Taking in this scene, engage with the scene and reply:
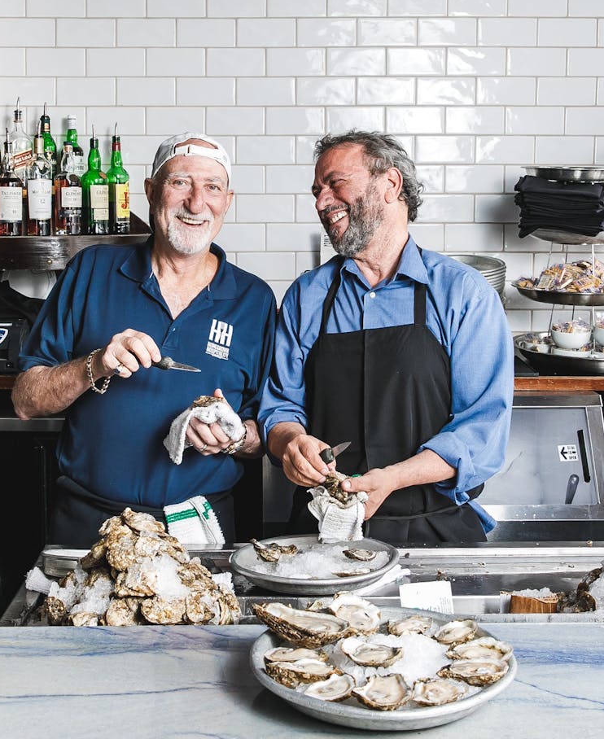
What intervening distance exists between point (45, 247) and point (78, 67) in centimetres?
94

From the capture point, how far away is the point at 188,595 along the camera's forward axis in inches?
63.2

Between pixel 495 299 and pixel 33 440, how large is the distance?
6.72ft

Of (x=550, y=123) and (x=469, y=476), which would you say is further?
(x=550, y=123)

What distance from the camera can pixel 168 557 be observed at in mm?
1633

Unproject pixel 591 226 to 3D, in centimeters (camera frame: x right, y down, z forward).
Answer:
(118, -58, 399)

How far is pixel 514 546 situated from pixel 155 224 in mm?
1373

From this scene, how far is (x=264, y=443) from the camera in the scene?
2.67 metres

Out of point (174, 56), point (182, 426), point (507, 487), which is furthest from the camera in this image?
point (174, 56)

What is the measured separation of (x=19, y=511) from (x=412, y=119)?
2455mm

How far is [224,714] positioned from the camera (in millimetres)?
1277

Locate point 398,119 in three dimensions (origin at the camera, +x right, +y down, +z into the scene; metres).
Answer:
(0.45, -1.16, 4.54)

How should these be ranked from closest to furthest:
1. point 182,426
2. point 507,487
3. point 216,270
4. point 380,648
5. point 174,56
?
point 380,648 → point 182,426 → point 216,270 → point 507,487 → point 174,56

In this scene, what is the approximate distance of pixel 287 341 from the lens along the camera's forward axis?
2802 mm

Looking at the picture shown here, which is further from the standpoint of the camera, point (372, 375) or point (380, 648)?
point (372, 375)

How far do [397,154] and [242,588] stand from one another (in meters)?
1.42

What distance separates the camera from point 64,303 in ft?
9.24

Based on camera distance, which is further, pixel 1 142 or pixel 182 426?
pixel 1 142

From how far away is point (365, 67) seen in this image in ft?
14.8

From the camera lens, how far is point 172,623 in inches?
61.9

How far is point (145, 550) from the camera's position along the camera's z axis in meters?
1.61

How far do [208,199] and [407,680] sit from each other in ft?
5.77

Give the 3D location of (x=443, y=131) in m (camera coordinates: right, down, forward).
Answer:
(0.65, -1.10, 4.55)
